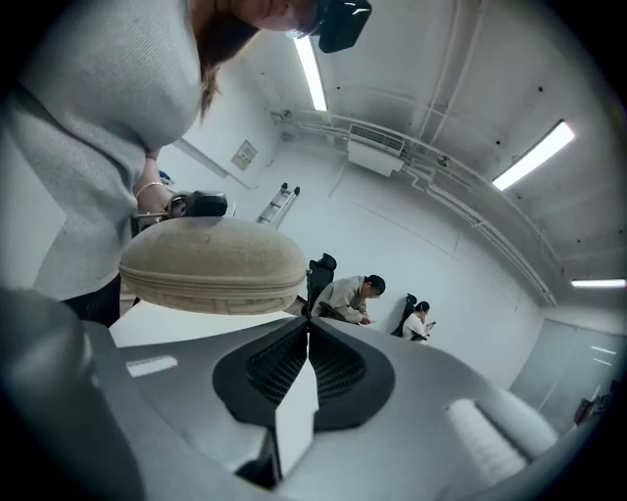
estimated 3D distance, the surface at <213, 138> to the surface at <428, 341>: 4.86 m
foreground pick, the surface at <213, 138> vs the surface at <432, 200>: The surface at <213, 138>
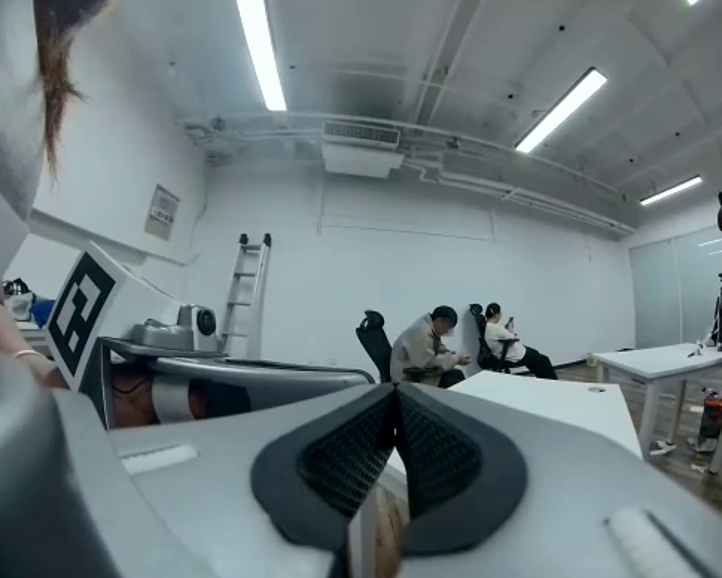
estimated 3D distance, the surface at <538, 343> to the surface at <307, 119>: 4.34 m
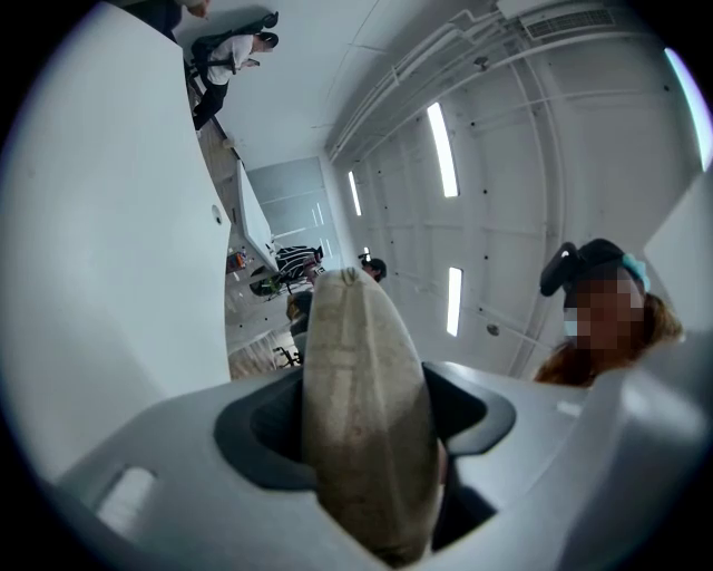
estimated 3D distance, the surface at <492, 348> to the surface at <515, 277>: 1.45 m
